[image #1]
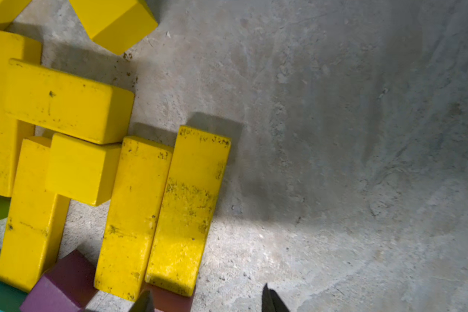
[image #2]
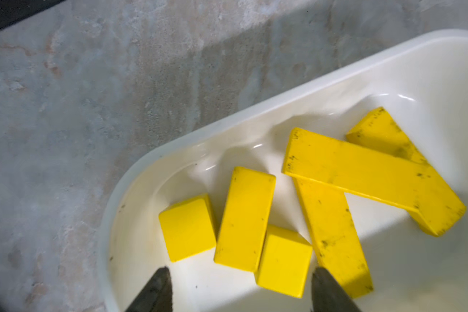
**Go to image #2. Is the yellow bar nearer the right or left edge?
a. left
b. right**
b

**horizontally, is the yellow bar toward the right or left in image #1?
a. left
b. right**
a

